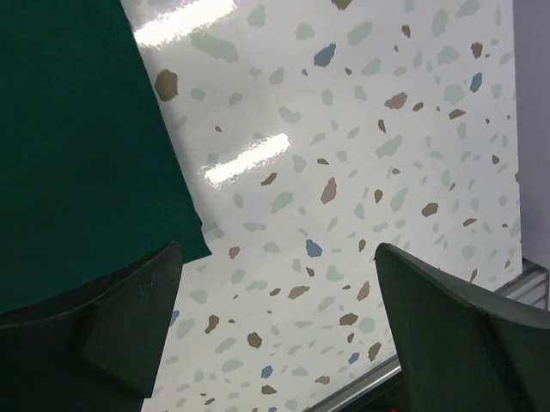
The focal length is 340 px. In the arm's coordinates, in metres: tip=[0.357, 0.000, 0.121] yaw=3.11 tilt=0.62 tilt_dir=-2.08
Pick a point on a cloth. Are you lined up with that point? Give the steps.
Cloth: at (96, 197)
Spot straight below the gripper: (232, 188)
Error right in the picture ≈ -0.091 m
Error up in the picture ≈ 0.002 m
Picture right, in the arm's axes = (cos(yaw), sin(yaw)) = (cos(3.11), sin(3.11)) = (-1.000, 0.032)
Picture up, in the arm's axes = (-sin(yaw), cos(yaw)) = (-0.032, -1.000)
Move = error right × picture right + error up × picture up = -0.091 × (-1.000, 0.032) + 0.002 × (-0.032, -1.000) = (0.091, -0.005) m
Goal = tip + move = (0.357, 0.000) + (0.091, -0.005) = (0.448, -0.005) m
Distance to move = √(0.091² + (-0.005)²) = 0.091 m
Lined up (within 0.02 m)? 0.091 ≥ 0.02, so no
